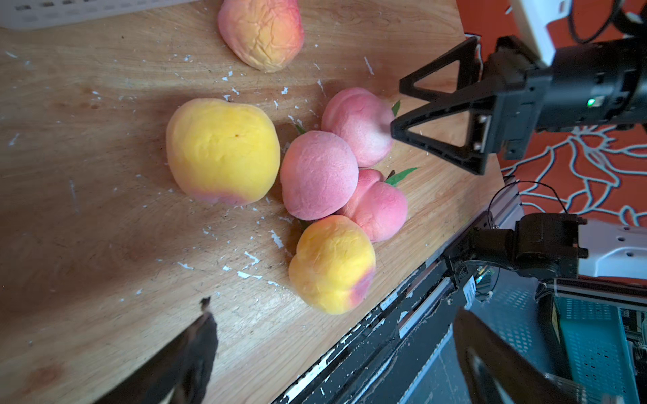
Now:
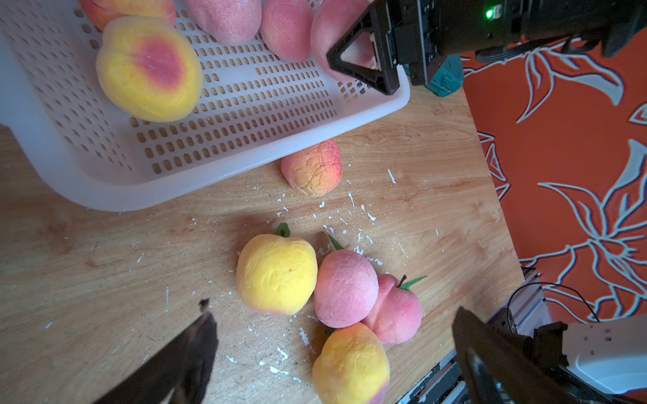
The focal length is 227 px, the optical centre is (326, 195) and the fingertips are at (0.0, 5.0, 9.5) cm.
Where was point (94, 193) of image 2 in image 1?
out of view
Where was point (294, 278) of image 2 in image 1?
[244, 146]
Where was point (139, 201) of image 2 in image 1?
out of view
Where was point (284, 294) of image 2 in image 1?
[232, 166]
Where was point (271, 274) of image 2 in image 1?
[209, 139]
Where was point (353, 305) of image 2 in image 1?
[328, 186]
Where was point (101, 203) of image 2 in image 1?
out of view
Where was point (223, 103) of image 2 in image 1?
out of view
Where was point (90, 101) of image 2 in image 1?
out of view
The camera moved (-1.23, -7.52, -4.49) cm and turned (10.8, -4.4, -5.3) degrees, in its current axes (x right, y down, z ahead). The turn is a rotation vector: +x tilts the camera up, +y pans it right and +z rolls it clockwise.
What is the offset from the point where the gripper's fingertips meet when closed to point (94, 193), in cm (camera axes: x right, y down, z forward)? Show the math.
Same point in image 1: out of view, so can't triangulate
Depth by eye ≈ 12.5 cm
Right of the camera = (x − centre x) × depth ÷ focal length = (94 − 326) × 12.5 ÷ 227 = -12.8 cm
Down from the camera = (y − centre y) × depth ÷ focal length = (193 − 195) × 12.5 ÷ 227 = -0.1 cm
Offset = (right, down, depth) − fingertips = (-12.8, -0.1, 12.5) − (0.0, 5.0, 9.5) = (-12.8, -5.1, 3.0) cm
Between the fingers? no
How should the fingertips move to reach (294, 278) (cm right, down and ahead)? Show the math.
Same point in image 1: (244, 146)
Lens distortion: small, but non-square pixels can throw off triangulation
Depth by eye ≈ 20.4 cm
Right of the camera ≈ -2.9 cm
Down from the camera ≈ 7.0 cm
Offset = (right, down, depth) − fingertips = (-2.9, 7.0, 20.4) − (0.0, 5.0, 9.5) = (-2.9, 2.0, 10.9) cm
Between the fingers? no
